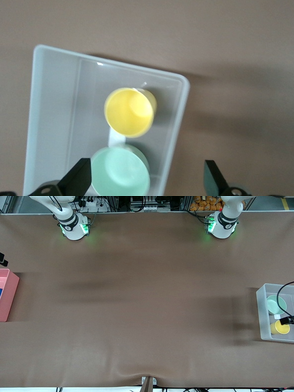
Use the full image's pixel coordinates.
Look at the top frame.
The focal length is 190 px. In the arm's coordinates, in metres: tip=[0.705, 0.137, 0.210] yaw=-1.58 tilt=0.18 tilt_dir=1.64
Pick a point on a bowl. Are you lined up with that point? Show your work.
Bowl: at (119, 182)
Where the gripper would land: (174, 118)
Gap right in the picture ≈ -0.120 m
Gap up in the picture ≈ -0.143 m
Picture right, in the arm's axes = (cos(yaw), sin(yaw)) = (cos(-1.58), sin(-1.58)) = (-0.009, -1.000)
Picture up, in the arm's axes = (-sin(yaw), cos(yaw)) = (1.000, -0.009)
Move = gap right * picture right + gap up * picture up = -0.120 * (-0.009, -1.000) + (-0.143) * (1.000, -0.009) = (-0.142, 0.121) m
Target = tip + move = (0.705, 0.137) + (-0.142, 0.121) = (0.563, 0.258) m
Distance to move = sqrt((-0.142)^2 + 0.121^2) = 0.187 m
Lined up (within 0.02 m)? 0.187 >= 0.02, so no
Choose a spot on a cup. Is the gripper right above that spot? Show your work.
Cup: at (129, 112)
Where the gripper would land: (174, 118)
Gap right in the picture ≈ -0.085 m
Gap up in the picture ≈ 0.014 m
Picture right, in the arm's axes = (cos(yaw), sin(yaw)) = (cos(-1.58), sin(-1.58)) = (-0.009, -1.000)
Picture up, in the arm's axes = (-sin(yaw), cos(yaw)) = (1.000, -0.009)
Move = gap right * picture right + gap up * picture up = -0.085 * (-0.009, -1.000) + 0.014 * (1.000, -0.009) = (0.015, 0.085) m
Target = tip + move = (0.705, 0.137) + (0.015, 0.085) = (0.720, 0.222) m
Distance to move = sqrt(0.015^2 + 0.085^2) = 0.086 m
Lined up (within 0.02 m)? 0.086 >= 0.02, so no
